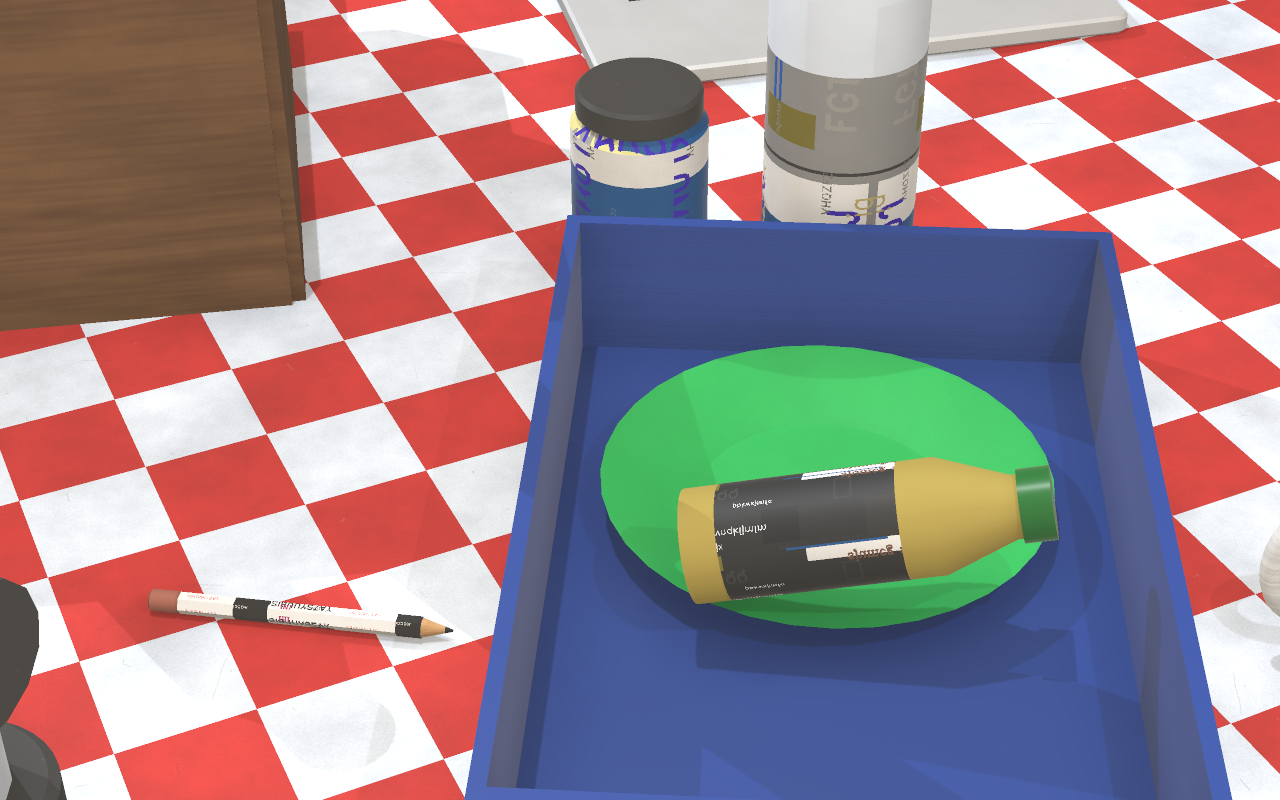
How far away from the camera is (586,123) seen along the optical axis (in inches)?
41.67

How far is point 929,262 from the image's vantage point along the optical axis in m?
1.023

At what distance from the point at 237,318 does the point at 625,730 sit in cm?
35.8

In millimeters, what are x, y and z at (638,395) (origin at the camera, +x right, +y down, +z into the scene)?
(-1, -2, 1031)

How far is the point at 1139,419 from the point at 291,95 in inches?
21.84

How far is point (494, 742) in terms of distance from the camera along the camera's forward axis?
2.452 feet

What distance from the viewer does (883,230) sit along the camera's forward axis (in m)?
1.016

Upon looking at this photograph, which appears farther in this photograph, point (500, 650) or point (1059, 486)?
point (1059, 486)

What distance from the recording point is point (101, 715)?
2.825 ft

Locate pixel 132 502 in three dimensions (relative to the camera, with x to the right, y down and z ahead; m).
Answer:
(-0.231, 0.047, 0.971)

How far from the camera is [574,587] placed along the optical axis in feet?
3.013

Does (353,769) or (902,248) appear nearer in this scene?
(353,769)

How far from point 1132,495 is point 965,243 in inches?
6.85

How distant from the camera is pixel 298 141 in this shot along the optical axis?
1237 millimetres

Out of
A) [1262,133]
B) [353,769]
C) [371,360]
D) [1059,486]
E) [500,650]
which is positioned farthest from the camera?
[1262,133]

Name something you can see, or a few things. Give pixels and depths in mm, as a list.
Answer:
- bottle (855, 526): 837 mm
- pencil (293, 614): 898 mm

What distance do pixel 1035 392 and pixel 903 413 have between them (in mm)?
74

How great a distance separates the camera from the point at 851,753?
0.839 metres
